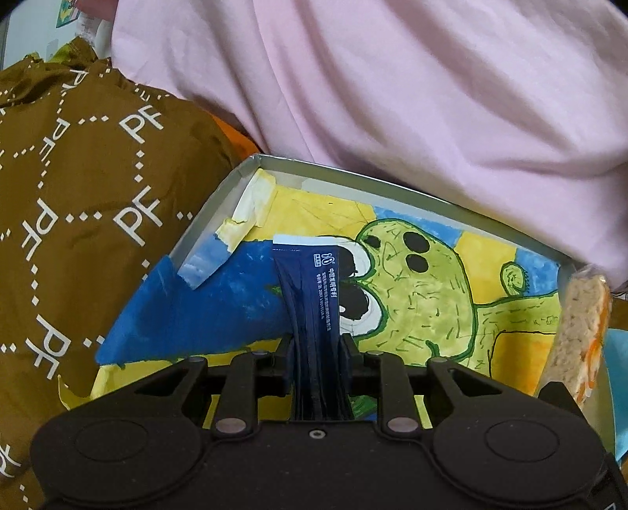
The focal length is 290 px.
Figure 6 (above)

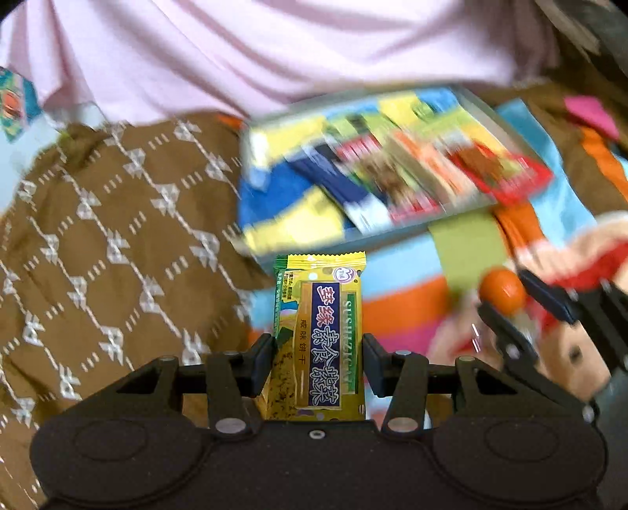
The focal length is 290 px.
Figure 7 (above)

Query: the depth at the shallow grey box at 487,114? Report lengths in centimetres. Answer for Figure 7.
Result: 32.9
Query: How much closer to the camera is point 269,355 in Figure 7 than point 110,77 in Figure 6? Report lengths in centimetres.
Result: 4.0
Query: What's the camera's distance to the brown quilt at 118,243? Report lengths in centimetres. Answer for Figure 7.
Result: 25.8
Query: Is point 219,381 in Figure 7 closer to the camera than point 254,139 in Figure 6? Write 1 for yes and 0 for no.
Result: 1
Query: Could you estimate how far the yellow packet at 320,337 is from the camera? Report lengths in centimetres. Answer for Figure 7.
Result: 15.0
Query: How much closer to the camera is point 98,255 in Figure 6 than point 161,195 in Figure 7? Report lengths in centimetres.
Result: 13.3
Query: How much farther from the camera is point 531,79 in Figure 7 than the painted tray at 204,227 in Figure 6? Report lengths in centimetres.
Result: 13.1
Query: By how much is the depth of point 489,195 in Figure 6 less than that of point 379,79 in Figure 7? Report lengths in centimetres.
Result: 13.5
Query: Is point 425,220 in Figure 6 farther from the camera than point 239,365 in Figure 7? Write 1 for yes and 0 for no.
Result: 1
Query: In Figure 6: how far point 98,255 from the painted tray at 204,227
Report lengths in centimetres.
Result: 8.1
